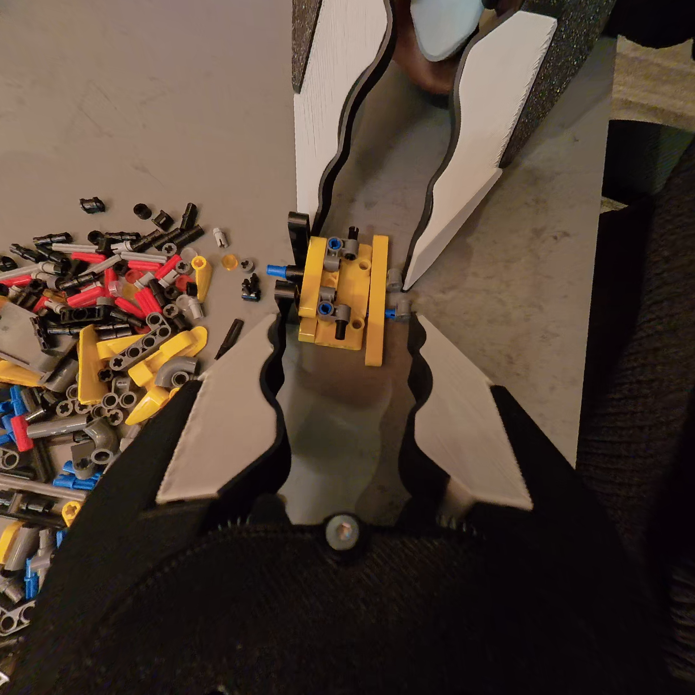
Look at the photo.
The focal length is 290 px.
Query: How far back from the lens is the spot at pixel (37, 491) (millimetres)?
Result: 128mm
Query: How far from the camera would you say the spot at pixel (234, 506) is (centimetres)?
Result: 6.3cm
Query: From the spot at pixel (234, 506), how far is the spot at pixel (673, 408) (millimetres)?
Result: 179mm
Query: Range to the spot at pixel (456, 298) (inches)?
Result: 6.3in
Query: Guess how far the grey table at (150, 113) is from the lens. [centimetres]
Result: 17.5cm
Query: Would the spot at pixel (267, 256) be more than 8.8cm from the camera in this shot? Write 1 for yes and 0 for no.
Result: 1
